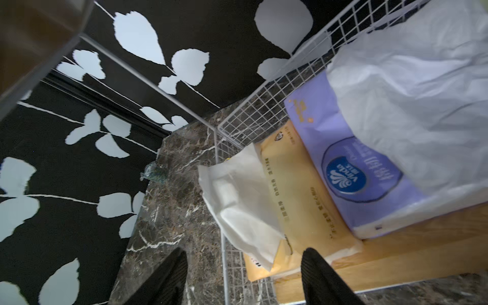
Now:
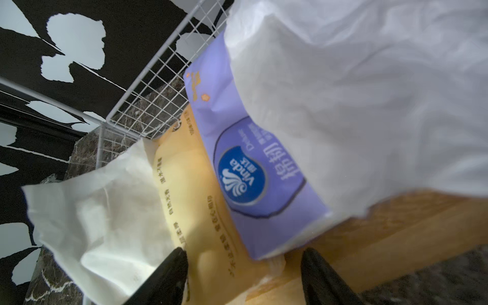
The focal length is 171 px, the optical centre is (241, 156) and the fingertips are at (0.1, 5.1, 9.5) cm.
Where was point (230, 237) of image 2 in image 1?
[331, 214]
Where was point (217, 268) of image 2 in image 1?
[320, 232]
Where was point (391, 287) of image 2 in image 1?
[462, 283]
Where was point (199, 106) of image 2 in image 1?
[305, 126]
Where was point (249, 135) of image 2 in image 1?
[353, 150]
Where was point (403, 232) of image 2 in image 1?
[477, 238]
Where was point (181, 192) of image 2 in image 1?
[287, 182]
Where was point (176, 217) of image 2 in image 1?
[281, 198]
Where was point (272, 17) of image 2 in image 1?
[377, 75]
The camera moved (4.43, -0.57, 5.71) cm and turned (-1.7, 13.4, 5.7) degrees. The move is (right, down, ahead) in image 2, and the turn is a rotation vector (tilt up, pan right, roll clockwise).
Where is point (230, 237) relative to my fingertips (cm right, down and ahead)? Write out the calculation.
Match in image 1: (331, 214)
Lens distortion: small
Corrected for the turn = (331, 214) rotated by (1.7, -13.4, -5.7) degrees = (289, 197)
Disparity in x = 289 − 230 = 59 px
Pixels from centre = 289 − 241 = 48 px
Depth = (focal length × move right − pixels from centre × move ahead) ÷ disparity = (171 × 4.43 − 48 × 5.71) ÷ 59 = (757.53 − 274.08) ÷ 59 = 483.45 ÷ 59 = 8.2 cm
Right of the camera ≈ -0.5 cm
Down from the camera ≈ 3.6 cm
Offset = (right, down, depth) − fingertips = (-0.5, 3.6, 8.2) − (0.1, 5.1, 9.5) = (-0.6, -1.5, -1.3) cm
Between the fingers? no
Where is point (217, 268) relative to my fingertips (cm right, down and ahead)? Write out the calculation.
Match in image 1: (320, 232)
Lens distortion: small
Corrected for the turn = (320, 232) rotated by (1.7, -13.4, -5.7) degrees = (281, 215)
Disparity in x = 281 − 217 = 64 px
Pixels from centre = 281 − 241 = 40 px
Depth = (focal length × move right − pixels from centre × move ahead) ÷ disparity = (171 × 4.43 − 40 × 5.71) ÷ 64 = (757.53 − 228.4) ÷ 64 = 529.13 ÷ 64 = 8.3 cm
Right of the camera ≈ -1.2 cm
Down from the camera ≈ 5.0 cm
Offset = (right, down, depth) − fingertips = (-1.2, 5.0, 8.3) − (0.1, 5.1, 9.5) = (-1.3, -0.1, -1.2) cm
Between the fingers? yes
